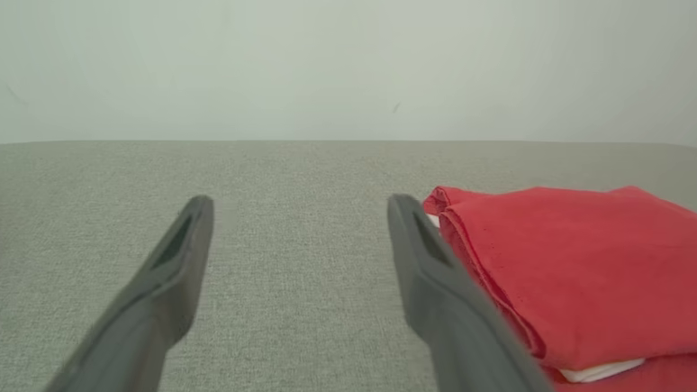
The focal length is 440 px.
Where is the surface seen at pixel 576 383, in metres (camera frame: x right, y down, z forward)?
(0.119, 0.098, 0.238)

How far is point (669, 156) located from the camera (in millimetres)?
589

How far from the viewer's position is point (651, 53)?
75.8cm

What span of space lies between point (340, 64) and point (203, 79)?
21.0cm

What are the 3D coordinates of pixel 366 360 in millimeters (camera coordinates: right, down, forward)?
(10, 94, 250)

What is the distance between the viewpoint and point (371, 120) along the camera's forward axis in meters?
0.717

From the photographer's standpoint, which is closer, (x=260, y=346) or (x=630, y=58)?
(x=260, y=346)

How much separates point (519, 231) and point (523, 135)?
53.4cm

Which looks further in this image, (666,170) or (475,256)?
(666,170)

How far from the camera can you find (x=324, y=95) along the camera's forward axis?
0.683 metres

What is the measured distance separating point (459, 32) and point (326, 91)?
218 mm

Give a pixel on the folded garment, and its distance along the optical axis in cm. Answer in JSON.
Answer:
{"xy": [610, 278], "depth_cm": 27.4}

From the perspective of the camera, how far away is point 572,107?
77.6 centimetres

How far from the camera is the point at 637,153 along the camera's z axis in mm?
588

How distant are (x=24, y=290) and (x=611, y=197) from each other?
40.4cm

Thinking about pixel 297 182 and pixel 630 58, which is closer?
pixel 297 182

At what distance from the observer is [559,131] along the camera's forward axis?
0.792 meters

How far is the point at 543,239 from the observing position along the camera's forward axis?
292 mm
